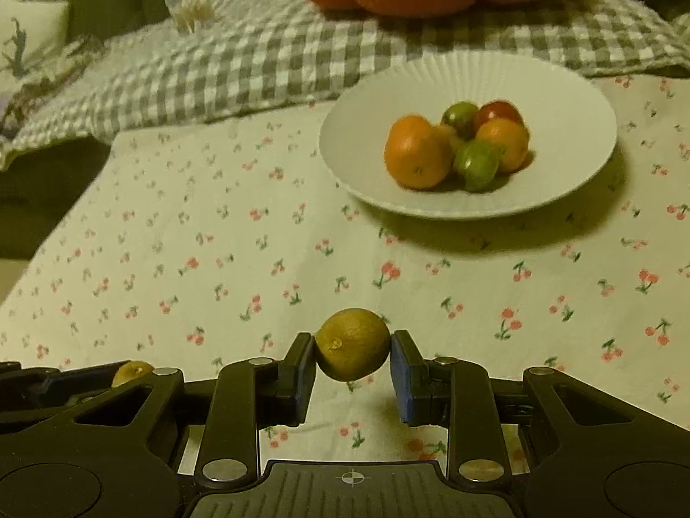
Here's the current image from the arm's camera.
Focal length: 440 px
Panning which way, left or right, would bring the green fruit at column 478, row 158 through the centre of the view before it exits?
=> right
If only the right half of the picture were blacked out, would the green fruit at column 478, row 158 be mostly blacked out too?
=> yes
